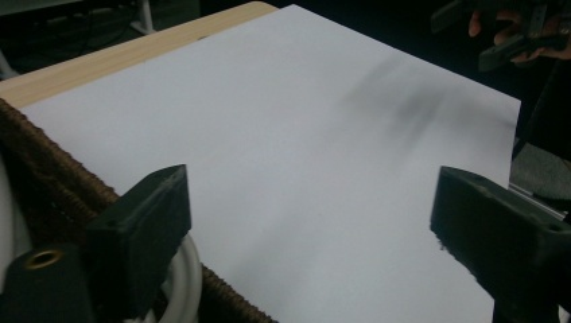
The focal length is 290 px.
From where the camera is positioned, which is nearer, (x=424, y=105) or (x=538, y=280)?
(x=538, y=280)

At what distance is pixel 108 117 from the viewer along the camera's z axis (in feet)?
1.12

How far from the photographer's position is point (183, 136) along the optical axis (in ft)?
1.11

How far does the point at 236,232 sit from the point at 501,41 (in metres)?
0.35

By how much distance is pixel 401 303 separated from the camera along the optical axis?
24.7 centimetres

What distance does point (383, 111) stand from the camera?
440 millimetres

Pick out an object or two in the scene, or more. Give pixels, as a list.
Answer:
- white hanger (187, 283)

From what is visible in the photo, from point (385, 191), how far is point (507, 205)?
0.883 feet

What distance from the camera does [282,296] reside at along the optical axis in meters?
0.24

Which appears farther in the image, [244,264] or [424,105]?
[424,105]

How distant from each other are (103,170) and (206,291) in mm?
228

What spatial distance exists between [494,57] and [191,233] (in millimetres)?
349

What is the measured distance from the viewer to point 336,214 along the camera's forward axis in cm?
29.8

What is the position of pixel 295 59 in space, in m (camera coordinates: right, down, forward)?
(0.017, -0.175, 0.502)

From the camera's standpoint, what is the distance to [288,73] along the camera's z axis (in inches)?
18.50

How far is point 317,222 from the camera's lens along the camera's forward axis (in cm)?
28.8

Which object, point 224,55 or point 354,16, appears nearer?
point 224,55

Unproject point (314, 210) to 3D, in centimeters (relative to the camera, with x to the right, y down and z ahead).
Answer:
(2.9, 5.0, 29.7)
